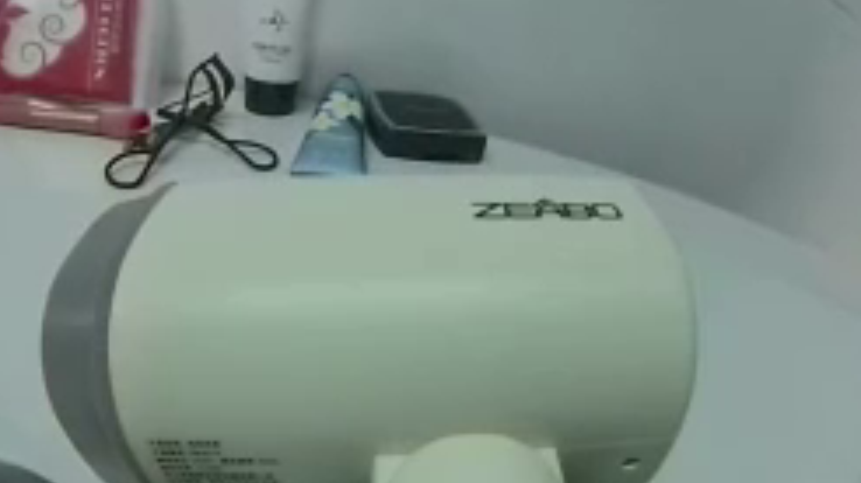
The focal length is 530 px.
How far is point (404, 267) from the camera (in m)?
0.09
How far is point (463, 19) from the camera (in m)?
0.33
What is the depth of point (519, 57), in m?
0.35
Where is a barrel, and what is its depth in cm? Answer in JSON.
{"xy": [390, 355], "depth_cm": 9.1}
